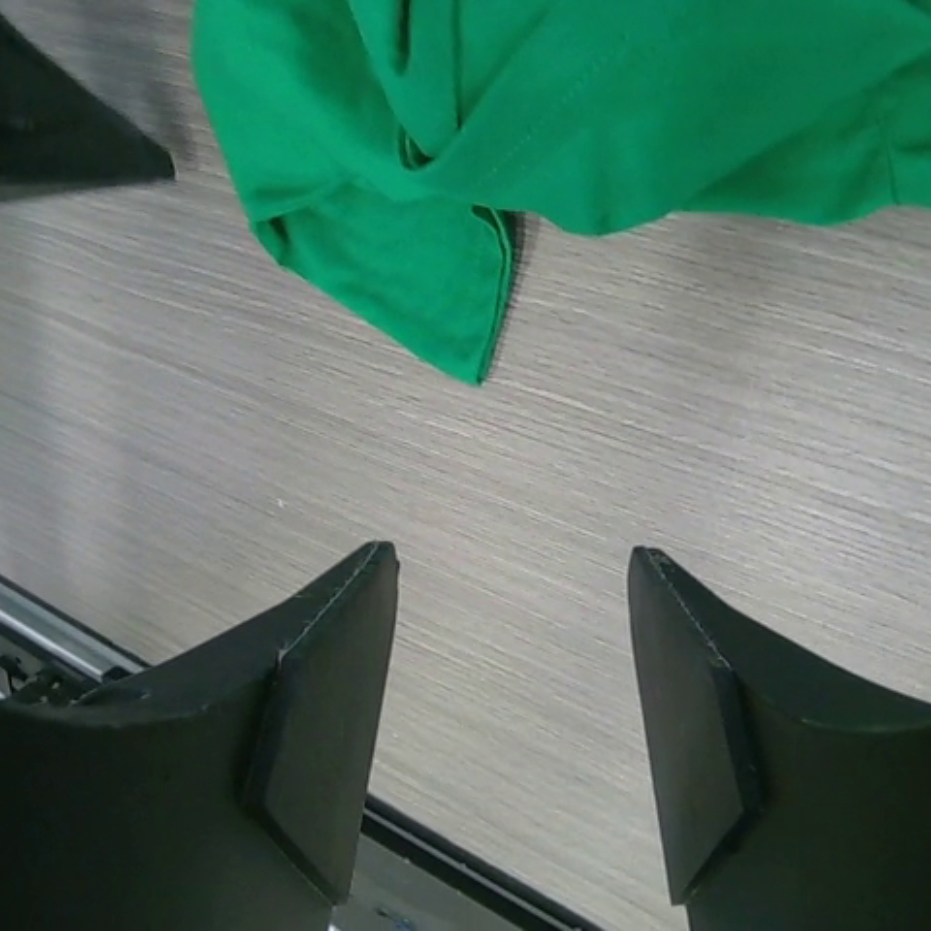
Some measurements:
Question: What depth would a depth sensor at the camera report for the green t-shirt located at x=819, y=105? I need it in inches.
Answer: 7.5 in.

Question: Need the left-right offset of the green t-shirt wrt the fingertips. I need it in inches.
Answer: Right by 3.1 in.

